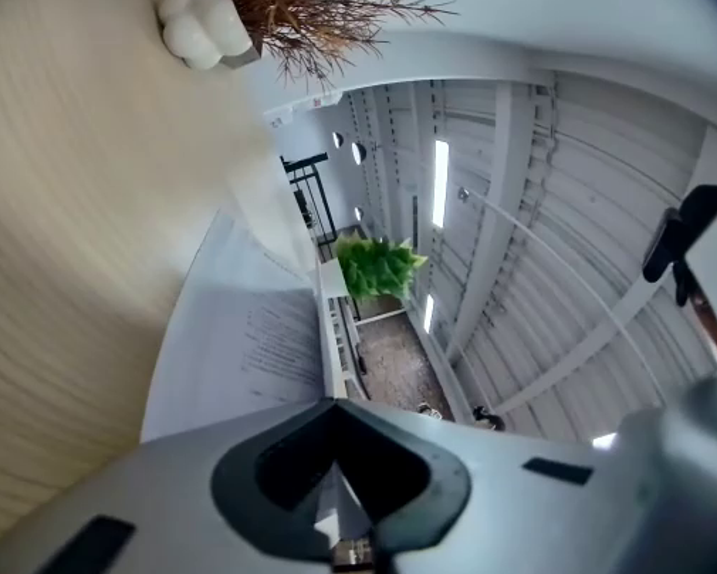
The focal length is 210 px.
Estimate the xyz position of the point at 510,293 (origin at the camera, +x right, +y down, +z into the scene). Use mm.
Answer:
(2088, 77, 2654)

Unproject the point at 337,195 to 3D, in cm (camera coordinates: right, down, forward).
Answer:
(-50.1, -228.1, 506.6)

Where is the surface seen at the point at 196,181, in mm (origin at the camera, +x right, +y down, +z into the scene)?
(-144, -98, 152)

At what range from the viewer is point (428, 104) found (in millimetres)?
2754

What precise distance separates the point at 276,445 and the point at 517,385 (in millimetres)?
3899

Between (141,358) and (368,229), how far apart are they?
18.253 feet

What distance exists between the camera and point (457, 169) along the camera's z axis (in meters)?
2.907

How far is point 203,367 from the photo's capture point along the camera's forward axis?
0.102m

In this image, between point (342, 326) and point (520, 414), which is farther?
point (520, 414)

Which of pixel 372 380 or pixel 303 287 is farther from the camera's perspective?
pixel 372 380

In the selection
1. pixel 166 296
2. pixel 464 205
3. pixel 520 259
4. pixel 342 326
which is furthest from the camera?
pixel 464 205

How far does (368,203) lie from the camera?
16.811 feet

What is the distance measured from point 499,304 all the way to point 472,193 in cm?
167.1

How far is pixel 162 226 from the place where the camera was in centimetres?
10.2

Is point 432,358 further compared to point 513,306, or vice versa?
point 432,358

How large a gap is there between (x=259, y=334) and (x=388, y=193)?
17.774ft

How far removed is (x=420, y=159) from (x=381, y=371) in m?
4.046

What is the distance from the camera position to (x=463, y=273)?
11.927 ft

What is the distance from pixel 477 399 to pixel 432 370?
3.504 ft

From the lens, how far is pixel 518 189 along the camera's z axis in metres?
1.907

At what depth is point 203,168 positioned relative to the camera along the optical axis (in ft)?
0.548

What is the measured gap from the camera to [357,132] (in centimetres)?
454.1

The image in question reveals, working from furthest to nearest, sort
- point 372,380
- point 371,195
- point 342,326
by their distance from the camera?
point 371,195 → point 372,380 → point 342,326
